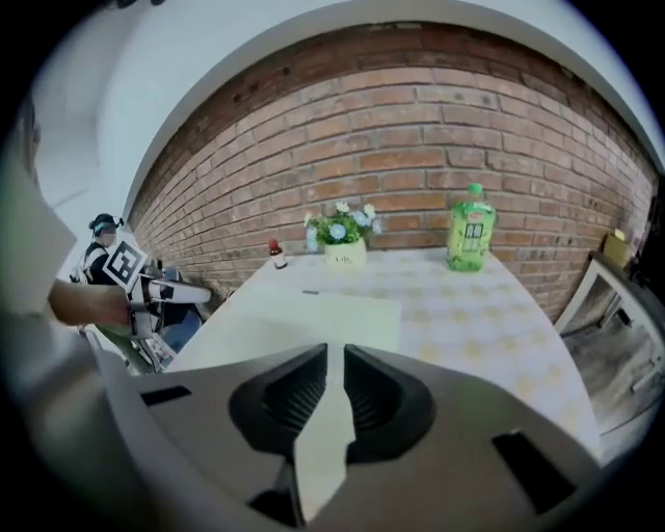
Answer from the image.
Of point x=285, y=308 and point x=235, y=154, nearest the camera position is point x=285, y=308.
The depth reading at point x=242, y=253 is 26.4 in.
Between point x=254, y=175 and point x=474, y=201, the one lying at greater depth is point x=254, y=175.
